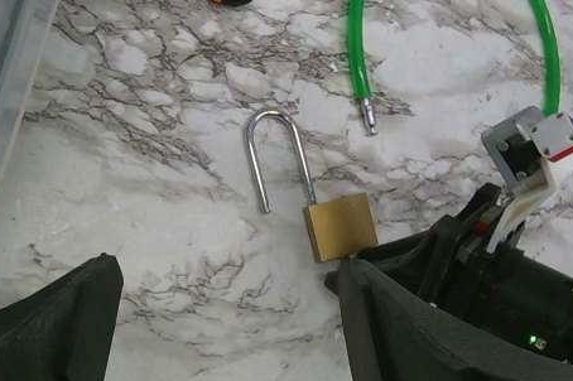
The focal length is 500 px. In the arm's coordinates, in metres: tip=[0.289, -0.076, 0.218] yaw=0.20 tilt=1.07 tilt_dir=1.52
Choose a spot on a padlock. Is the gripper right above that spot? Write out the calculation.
Padlock: pixel (341, 227)
Where the gripper would land: (117, 276)
Offset right in the picture ≈ 0.170 m
Offset up in the picture ≈ 0.038 m
Picture right, in the arm's axes = (cos(yaw), sin(yaw)) = (cos(0.20), sin(0.20)) = (0.980, 0.199)
Picture up, in the arm's axes = (-sin(yaw), cos(yaw)) = (-0.199, 0.980)
Move = offset right × picture right + offset up × picture up = 0.170 × (0.980, 0.199) + 0.038 × (-0.199, 0.980) = (0.159, 0.071) m
New position = tip + move = (0.289, -0.076) + (0.159, 0.071) = (0.448, -0.005) m
Distance to move = √(0.159² + 0.071²) = 0.174 m
Lined up (within 0.02 m)? 0.174 ≥ 0.02, so no
